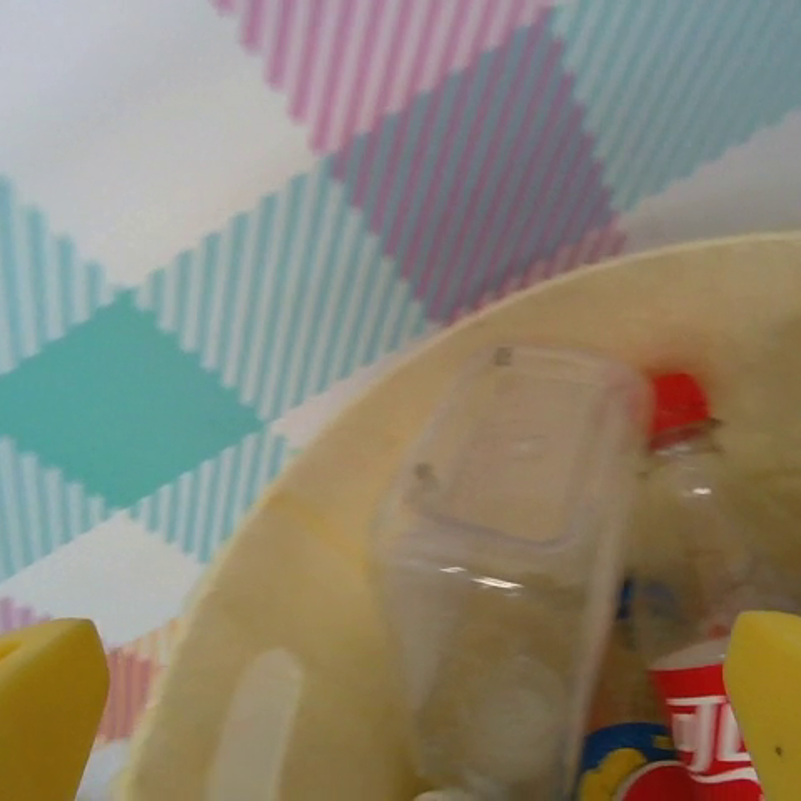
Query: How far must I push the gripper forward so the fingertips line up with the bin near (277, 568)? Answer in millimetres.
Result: The bin near (277, 568) is 92 millimetres ahead.
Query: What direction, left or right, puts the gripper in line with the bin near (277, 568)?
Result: Left, no doubt.
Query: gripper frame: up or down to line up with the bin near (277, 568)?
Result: You'd move down.
